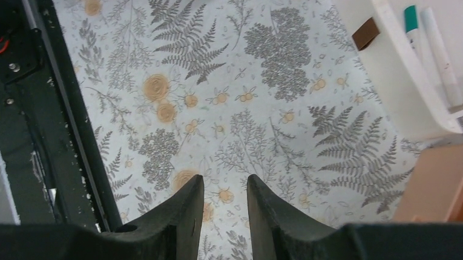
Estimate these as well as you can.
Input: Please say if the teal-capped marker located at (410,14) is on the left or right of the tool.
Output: Right.
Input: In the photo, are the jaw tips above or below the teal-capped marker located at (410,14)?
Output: Below.
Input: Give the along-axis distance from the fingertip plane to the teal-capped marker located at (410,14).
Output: 243 millimeters.
